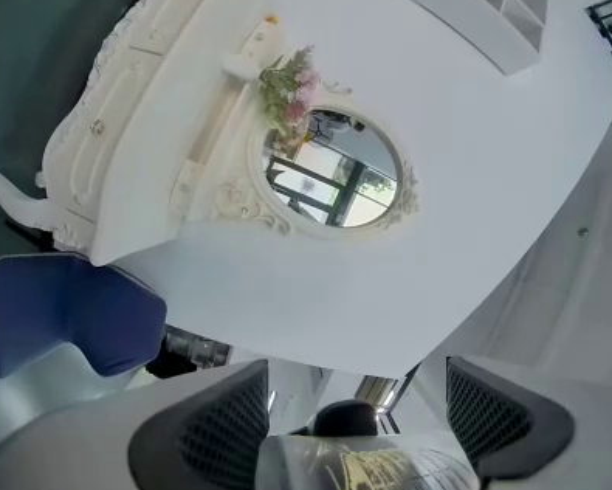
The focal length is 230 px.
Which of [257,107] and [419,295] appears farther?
[419,295]

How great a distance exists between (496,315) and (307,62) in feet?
17.132

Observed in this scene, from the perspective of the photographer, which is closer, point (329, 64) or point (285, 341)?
point (329, 64)

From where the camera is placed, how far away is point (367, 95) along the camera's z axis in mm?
810

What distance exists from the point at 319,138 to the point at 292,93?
0.293 metres

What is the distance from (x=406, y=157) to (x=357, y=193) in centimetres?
25.0

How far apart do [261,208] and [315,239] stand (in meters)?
0.231

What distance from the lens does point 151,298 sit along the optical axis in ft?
2.599

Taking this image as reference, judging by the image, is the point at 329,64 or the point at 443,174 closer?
the point at 329,64

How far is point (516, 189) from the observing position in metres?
0.941

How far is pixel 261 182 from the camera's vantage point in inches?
32.87

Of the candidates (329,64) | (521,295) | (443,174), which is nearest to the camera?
(329,64)

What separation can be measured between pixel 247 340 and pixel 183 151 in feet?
2.588

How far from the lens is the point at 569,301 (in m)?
2.454

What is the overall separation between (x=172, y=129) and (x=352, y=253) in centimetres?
73.3

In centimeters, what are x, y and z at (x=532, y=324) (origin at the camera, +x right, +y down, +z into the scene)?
(412.1, 152.3, 294.9)

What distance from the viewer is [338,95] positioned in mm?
797

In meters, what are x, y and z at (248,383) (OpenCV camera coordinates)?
(-0.021, 0.046, 0.073)

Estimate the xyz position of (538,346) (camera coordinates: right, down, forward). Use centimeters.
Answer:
(410.9, 189.3, 272.6)

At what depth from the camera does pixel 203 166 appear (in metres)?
0.713

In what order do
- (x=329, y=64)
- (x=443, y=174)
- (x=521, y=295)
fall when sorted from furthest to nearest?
(x=521, y=295) → (x=443, y=174) → (x=329, y=64)

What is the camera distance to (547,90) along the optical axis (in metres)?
0.852

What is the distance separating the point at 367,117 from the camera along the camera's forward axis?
2.666 feet
